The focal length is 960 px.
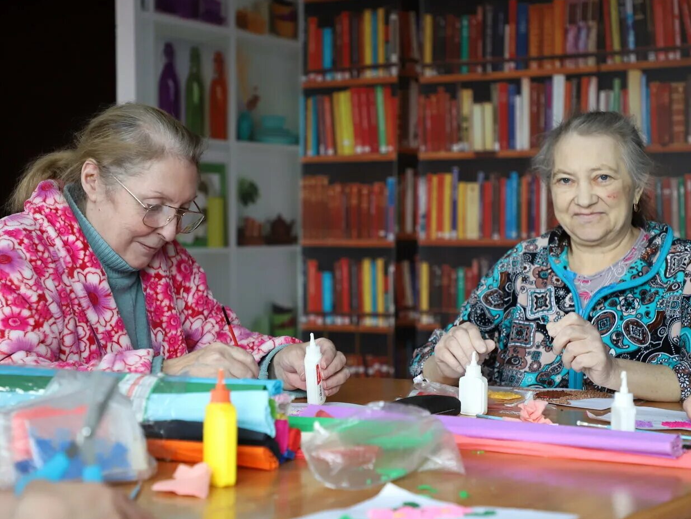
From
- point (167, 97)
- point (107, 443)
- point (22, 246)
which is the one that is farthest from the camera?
point (167, 97)

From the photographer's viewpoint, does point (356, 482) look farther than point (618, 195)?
No

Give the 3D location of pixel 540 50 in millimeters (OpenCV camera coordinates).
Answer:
(909, -972, 4463)

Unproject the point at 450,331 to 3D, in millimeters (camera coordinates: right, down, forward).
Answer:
(236, 162, 2168)

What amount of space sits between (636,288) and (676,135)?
2.13m

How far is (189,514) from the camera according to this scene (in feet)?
3.68

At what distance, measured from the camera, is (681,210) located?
426 cm

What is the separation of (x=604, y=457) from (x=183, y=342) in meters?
1.19

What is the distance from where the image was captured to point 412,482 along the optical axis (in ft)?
4.18

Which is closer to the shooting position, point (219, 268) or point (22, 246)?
point (22, 246)

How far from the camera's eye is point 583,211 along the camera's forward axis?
2.45 meters

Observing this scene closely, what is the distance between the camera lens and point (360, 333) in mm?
4907

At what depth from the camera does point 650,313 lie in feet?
7.53

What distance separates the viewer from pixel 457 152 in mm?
4629

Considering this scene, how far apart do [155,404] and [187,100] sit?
3.38m

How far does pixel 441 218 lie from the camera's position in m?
4.71

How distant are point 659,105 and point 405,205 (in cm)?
130

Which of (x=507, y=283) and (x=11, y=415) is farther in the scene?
(x=507, y=283)

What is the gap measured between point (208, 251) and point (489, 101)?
1.53m

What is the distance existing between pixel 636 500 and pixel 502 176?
3.48 metres

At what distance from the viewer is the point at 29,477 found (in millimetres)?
1017

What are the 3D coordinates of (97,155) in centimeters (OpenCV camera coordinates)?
(-56, -23, 215)

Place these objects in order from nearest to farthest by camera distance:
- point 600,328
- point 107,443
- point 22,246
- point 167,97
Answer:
point 107,443 < point 22,246 < point 600,328 < point 167,97
